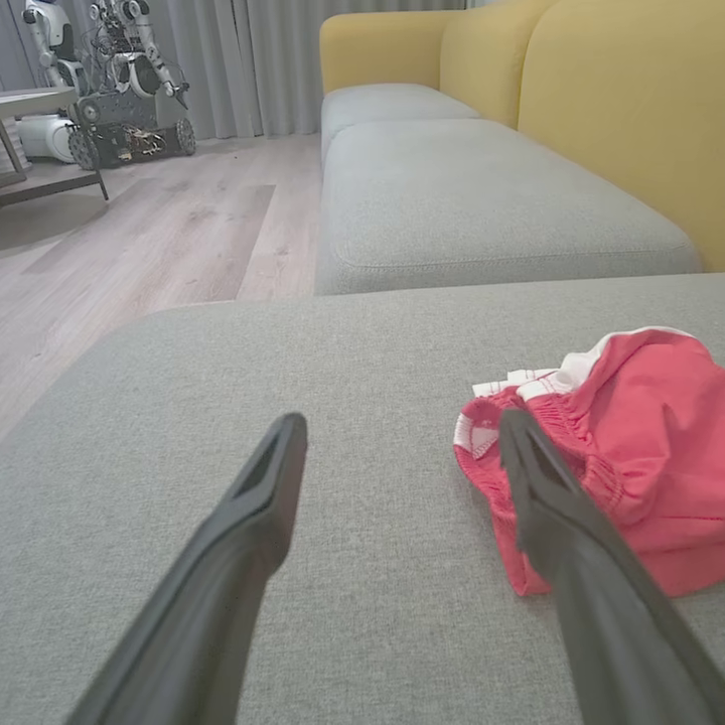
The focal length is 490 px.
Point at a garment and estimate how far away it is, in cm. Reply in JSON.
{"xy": [666, 431], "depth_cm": 22.3}
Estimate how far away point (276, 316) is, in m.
0.47
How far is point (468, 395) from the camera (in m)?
0.34
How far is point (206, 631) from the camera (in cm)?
6.1
